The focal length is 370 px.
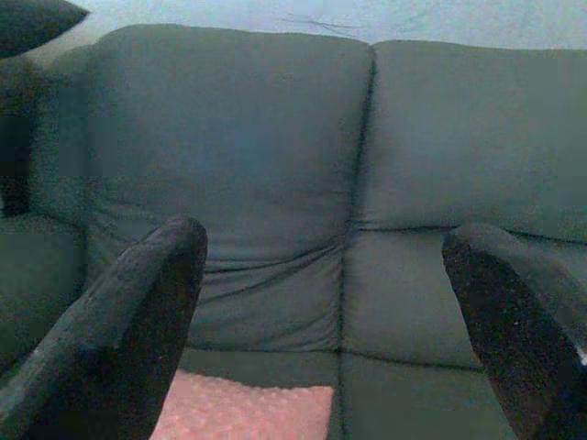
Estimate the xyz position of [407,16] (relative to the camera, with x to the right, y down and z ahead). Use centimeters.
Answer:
(25.2, -44.5, 81.3)

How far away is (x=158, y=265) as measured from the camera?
0.237 ft

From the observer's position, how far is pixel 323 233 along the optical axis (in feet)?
2.234

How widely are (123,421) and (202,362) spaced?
614 millimetres

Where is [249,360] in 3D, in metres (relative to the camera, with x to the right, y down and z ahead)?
(-0.077, 0.248, 0.638)

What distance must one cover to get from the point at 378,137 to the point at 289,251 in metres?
0.257

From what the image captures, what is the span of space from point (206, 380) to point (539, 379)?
0.477m

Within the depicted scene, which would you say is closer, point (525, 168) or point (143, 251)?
point (143, 251)

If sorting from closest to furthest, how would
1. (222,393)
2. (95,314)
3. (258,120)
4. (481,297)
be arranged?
(95,314) < (481,297) < (222,393) < (258,120)

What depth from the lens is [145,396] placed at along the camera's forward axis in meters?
0.067

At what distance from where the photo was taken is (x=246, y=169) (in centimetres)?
62.0

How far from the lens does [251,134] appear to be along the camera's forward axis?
2.016ft

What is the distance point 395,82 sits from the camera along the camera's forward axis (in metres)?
0.653

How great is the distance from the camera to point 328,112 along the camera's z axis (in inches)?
24.87

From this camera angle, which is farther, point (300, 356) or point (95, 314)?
point (300, 356)

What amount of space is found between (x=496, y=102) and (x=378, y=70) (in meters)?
0.208

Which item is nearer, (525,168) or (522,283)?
(522,283)

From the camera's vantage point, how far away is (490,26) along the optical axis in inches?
31.91

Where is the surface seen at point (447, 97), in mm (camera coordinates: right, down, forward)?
(264, -206, 636)

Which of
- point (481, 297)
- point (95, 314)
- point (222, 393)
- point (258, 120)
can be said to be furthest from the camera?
point (258, 120)

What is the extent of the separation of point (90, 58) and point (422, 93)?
0.611 metres

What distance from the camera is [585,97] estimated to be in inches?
24.46

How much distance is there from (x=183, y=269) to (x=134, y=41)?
0.704 meters
